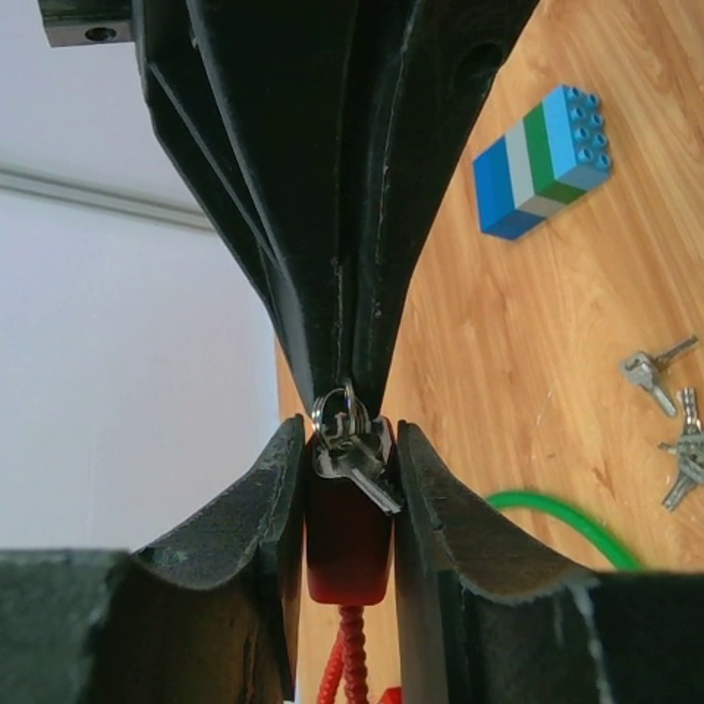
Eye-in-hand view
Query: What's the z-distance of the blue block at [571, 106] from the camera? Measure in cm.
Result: I'd estimate 41.3 cm.
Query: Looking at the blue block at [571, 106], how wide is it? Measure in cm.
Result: About 3.5 cm, judging by the image.
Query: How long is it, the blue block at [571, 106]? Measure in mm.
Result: close to 68 mm
